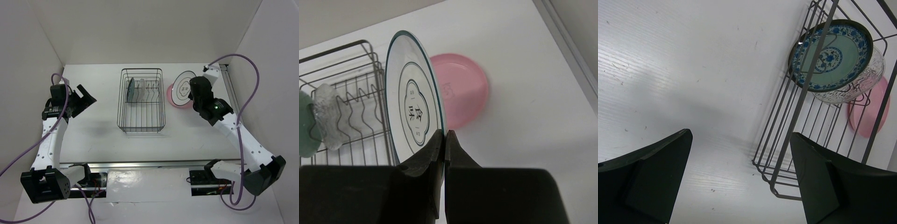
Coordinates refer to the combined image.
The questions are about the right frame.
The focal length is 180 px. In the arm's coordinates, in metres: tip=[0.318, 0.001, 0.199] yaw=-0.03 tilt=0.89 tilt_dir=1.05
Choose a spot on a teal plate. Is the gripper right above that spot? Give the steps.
Teal plate: pixel (830, 54)
Spot straight below the gripper: (688, 110)
Offset right in the picture ≈ 0.252 m
Offset up in the picture ≈ 0.104 m
Picture right, in the arm's axes = (cos(yaw), sin(yaw)) = (cos(-0.03), sin(-0.03)) = (1.000, -0.030)
Picture up, in the arm's axes = (-sin(yaw), cos(yaw)) = (0.030, 1.000)
Move = offset right * picture right + offset up * picture up = 0.252 * (1.000, -0.030) + 0.104 * (0.030, 1.000) = (0.255, 0.096) m
Target = tip + move = (0.318, 0.001) + (0.255, 0.096) = (0.573, 0.097) m
Length of the move = sqrt(0.255^2 + 0.096^2) = 0.272 m
Lined up (within 0.02 m)? 0.272 >= 0.02, so no
